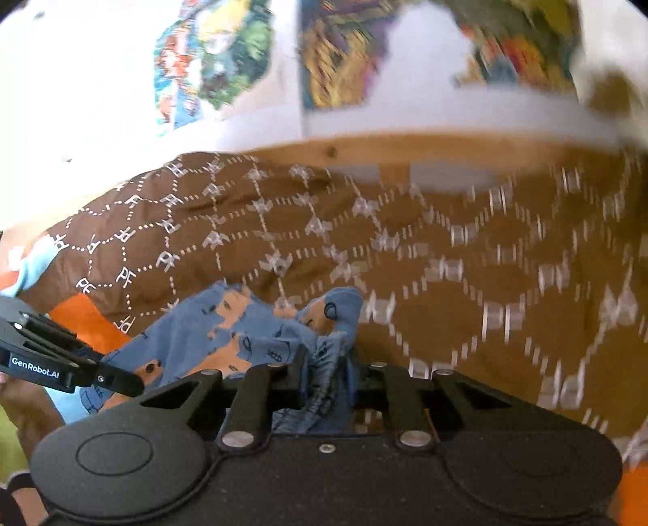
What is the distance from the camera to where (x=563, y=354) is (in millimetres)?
149

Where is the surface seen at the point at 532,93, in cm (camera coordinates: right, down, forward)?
(33.4, -30.4, 33.8)

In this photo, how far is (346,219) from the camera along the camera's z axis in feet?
1.371

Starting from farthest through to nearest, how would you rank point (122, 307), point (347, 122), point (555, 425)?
point (347, 122) → point (122, 307) → point (555, 425)

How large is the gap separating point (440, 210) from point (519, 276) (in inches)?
7.15

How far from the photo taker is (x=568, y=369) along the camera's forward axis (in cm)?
14.0

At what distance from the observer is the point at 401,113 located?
1.518 feet

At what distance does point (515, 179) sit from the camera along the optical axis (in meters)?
0.313

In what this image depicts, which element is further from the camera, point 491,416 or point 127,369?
point 127,369

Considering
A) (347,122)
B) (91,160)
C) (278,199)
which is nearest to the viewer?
(278,199)

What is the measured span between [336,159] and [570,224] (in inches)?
14.76

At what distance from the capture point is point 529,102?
0.349 metres

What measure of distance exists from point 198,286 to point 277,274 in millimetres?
104

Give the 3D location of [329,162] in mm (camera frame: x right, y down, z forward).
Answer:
(2, -200, 494)

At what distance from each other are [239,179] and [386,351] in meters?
0.383

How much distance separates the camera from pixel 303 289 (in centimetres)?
31.1

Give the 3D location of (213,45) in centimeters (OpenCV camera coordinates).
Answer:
(-29.0, -59.1, 55.5)

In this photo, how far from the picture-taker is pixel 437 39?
0.369 metres

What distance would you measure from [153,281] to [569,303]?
0.445 m

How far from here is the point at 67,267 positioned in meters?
0.323

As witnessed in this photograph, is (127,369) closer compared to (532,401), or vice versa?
(532,401)

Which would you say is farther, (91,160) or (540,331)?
(91,160)

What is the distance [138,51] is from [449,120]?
1051mm
